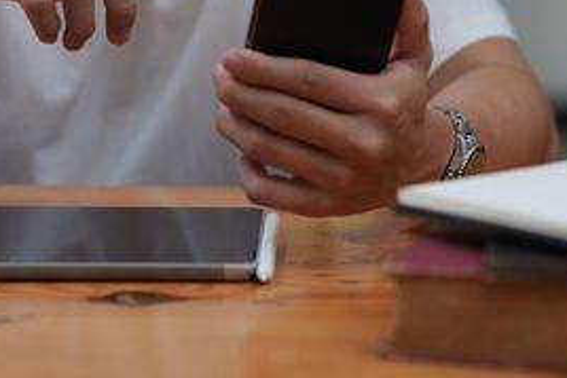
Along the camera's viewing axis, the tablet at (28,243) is 1.43 metres out.
